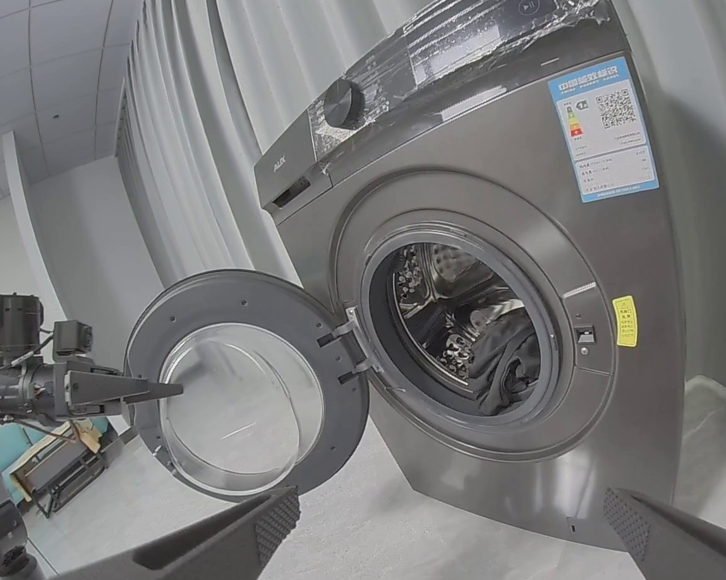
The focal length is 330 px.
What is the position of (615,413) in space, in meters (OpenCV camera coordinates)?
(0.278, 0.136, 0.279)

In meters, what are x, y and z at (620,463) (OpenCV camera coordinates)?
(0.314, 0.217, 0.291)

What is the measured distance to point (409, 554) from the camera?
0.577 meters

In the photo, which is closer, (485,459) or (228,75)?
(485,459)

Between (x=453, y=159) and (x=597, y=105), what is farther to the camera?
(x=453, y=159)

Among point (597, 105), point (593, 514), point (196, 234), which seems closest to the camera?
point (597, 105)

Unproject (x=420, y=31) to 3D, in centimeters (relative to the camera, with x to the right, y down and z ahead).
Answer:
(4.3, -26.2, 28.5)

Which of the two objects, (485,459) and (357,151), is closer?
(357,151)

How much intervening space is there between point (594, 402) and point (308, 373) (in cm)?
44.5

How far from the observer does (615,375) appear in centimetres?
26.9

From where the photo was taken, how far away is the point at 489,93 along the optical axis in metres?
0.261

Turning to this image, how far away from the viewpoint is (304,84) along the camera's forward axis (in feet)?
3.548

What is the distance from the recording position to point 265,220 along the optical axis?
1504mm

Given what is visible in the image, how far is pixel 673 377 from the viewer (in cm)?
21.8

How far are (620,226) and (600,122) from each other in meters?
0.090

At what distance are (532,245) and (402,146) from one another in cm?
17.8

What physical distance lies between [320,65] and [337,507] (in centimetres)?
136.8

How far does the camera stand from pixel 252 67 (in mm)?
1212

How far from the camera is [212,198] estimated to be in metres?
1.529

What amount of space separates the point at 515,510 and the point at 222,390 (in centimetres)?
57.7

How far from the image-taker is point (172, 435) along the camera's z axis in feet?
1.778

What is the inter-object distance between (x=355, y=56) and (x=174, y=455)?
3.667ft

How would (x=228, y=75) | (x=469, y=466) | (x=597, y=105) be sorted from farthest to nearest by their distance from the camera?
1. (x=228, y=75)
2. (x=469, y=466)
3. (x=597, y=105)
